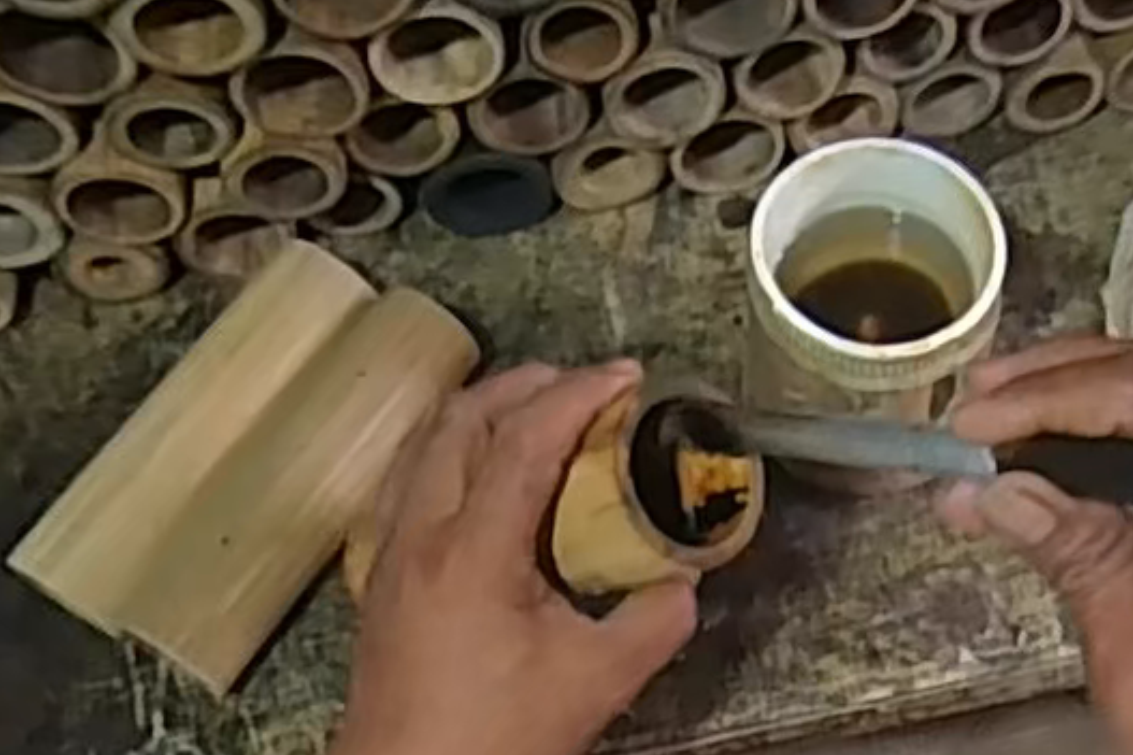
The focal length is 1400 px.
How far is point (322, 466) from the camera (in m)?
0.555
